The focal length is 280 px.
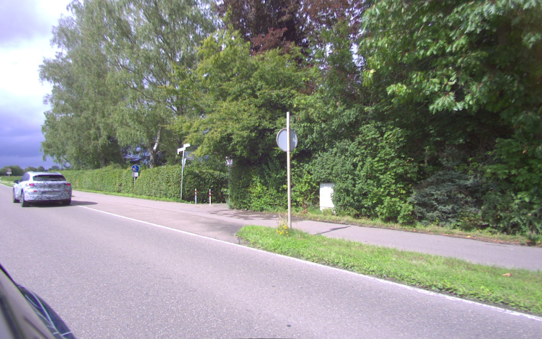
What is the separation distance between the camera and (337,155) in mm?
10626

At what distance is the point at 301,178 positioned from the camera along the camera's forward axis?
1208 centimetres

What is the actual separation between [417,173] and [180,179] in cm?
1477

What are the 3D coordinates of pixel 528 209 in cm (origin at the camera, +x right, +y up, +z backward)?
(670, -103, -721)

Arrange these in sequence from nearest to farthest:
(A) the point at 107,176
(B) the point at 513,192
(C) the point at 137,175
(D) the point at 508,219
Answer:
1. (D) the point at 508,219
2. (B) the point at 513,192
3. (C) the point at 137,175
4. (A) the point at 107,176

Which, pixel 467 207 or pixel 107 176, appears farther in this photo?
pixel 107 176

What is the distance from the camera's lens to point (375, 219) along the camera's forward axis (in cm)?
1010

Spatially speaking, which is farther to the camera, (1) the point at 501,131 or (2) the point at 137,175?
(2) the point at 137,175

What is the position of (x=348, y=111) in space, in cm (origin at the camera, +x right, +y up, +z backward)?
(313, 214, -1083)

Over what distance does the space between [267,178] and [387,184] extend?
193 inches

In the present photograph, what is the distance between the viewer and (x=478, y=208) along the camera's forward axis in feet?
26.7

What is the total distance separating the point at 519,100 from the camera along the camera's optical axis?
6.98 meters

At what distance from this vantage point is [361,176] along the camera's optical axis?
10.3m

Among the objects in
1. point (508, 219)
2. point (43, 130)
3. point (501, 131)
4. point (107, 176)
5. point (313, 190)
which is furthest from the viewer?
point (43, 130)

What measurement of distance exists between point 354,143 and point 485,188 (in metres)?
4.00

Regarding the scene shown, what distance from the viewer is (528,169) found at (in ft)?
22.9

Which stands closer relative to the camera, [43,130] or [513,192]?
[513,192]

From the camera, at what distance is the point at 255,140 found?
12270 mm

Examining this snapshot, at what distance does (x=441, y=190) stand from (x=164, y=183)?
16671mm

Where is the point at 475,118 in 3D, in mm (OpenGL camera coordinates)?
(6114, 1430, -8256)

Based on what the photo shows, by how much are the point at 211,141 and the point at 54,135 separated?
38.4m

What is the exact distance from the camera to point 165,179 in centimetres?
1972

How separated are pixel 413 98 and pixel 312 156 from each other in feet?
17.1
